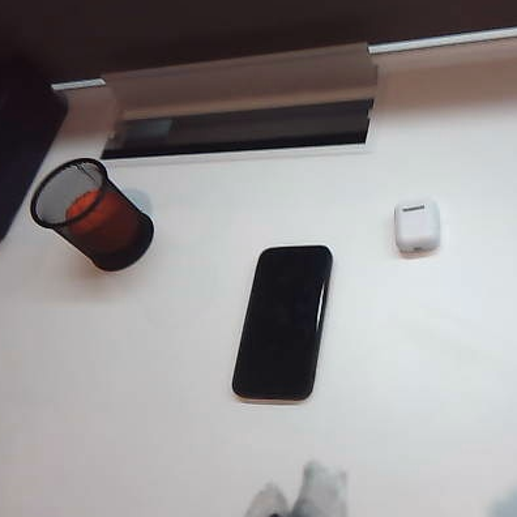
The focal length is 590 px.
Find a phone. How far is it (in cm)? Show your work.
Pixel: (285, 321)
Edges: (270, 401), (295, 246)
Size in pixels = sqrt((295 - 270)^2 + (401 - 246)^2) = 157 px
Actual size ≈ 16.4 cm
Distance = focal length * actual size / size in pixels = 590 * 16.4 / 157 = 61.6 cm
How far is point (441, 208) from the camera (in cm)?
60.2
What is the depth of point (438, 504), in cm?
47.4
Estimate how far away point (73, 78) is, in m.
0.834
